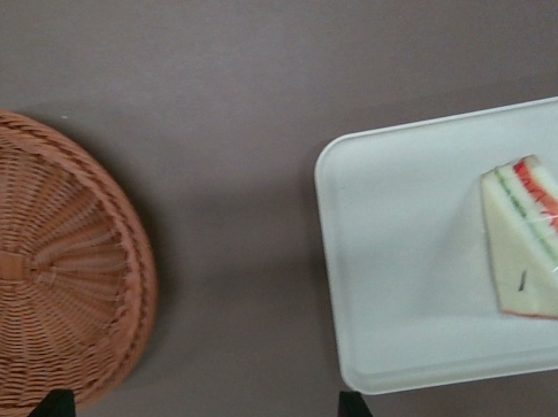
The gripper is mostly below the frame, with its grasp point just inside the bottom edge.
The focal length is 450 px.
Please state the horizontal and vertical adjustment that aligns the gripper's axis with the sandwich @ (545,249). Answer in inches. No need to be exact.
10 in right; 1 in up
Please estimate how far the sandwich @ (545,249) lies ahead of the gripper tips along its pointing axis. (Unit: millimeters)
About 199 mm
